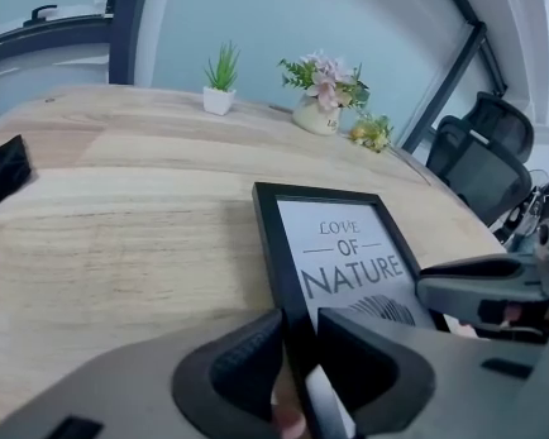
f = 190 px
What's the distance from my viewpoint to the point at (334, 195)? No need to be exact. 0.16 meters
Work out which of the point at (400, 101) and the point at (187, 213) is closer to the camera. the point at (187, 213)
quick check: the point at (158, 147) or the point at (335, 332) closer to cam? the point at (335, 332)
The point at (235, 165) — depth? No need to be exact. 0.23 meters
